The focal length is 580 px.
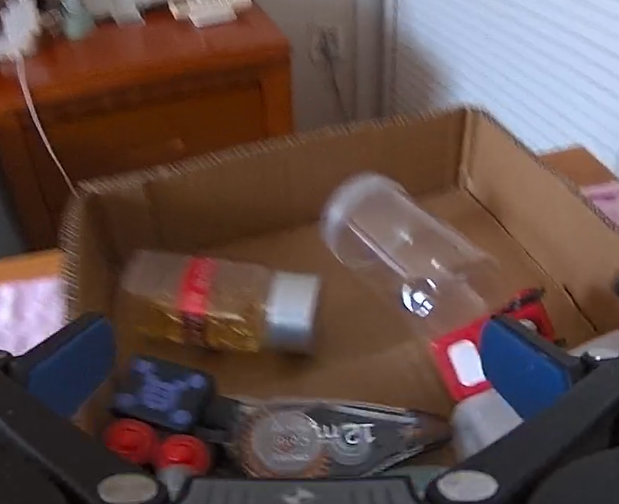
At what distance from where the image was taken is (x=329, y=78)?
130.1cm

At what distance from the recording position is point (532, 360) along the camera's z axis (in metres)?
0.114

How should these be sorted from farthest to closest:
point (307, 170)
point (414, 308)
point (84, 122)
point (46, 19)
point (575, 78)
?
point (46, 19)
point (84, 122)
point (575, 78)
point (307, 170)
point (414, 308)

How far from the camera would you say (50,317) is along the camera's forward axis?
318 millimetres

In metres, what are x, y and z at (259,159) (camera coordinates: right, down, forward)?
(-0.028, -0.052, 0.322)

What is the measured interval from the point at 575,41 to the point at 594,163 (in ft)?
1.143

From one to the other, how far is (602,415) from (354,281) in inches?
9.56

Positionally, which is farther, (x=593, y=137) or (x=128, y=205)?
(x=593, y=137)

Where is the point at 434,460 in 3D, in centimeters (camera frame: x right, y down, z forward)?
(5.0, 8.5, 21.9)

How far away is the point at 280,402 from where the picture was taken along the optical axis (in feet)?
0.776

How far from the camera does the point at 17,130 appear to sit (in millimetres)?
741

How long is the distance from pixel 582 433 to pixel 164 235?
0.936 ft

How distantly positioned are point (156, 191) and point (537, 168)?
0.687 ft

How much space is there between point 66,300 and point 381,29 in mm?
1164

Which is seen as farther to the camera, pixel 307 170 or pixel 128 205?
pixel 307 170

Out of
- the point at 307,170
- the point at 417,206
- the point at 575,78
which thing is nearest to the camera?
the point at 417,206

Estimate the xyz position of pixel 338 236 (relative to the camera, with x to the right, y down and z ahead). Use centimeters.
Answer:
(1.5, -0.8, 30.2)

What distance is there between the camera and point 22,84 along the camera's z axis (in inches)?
29.05

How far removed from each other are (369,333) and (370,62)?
1.116m

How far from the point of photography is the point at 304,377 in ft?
0.877

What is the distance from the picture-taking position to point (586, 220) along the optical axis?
26.3cm

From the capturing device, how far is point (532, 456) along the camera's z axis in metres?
0.069

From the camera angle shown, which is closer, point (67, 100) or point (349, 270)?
point (349, 270)
